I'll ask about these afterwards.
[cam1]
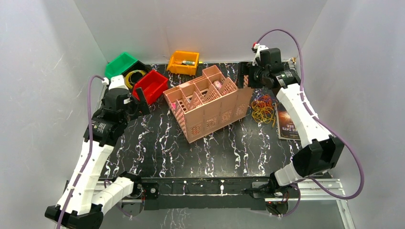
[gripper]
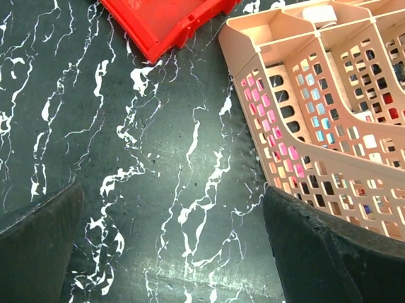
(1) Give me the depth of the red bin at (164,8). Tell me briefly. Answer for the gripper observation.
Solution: Around 429 millimeters.
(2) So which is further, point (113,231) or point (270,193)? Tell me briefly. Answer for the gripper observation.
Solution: Point (113,231).
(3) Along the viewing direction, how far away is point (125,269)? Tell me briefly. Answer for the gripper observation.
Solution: It's 380 millimeters away.
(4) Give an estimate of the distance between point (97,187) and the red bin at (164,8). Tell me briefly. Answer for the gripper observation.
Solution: Just about 268 millimeters.
